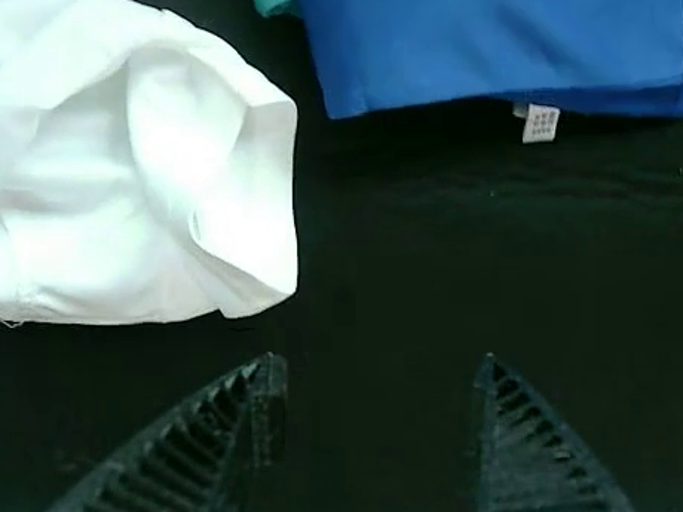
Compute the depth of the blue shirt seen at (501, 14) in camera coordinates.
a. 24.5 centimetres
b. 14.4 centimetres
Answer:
a. 24.5 centimetres
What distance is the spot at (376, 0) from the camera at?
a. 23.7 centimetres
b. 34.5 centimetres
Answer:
a. 23.7 centimetres
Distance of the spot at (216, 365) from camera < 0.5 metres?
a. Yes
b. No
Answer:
a. Yes
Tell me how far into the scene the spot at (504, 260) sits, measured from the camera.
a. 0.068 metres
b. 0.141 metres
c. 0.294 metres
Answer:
c. 0.294 metres
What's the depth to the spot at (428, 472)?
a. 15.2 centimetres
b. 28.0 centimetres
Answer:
b. 28.0 centimetres
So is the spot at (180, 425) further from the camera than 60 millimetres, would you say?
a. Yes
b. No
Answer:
a. Yes
